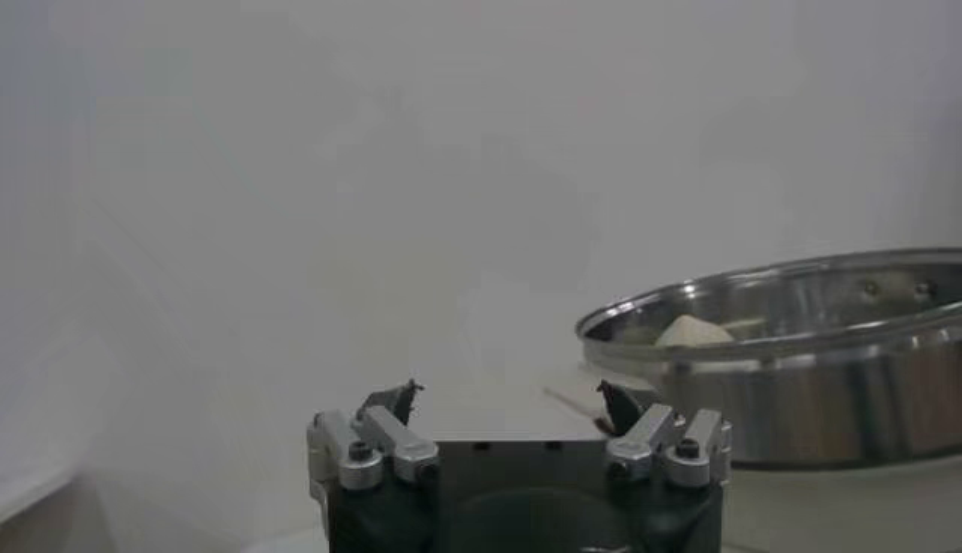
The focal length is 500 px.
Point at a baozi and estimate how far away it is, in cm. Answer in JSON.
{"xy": [693, 329], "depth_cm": 42.9}
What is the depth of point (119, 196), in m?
0.623
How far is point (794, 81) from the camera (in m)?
0.711
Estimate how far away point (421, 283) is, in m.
0.676
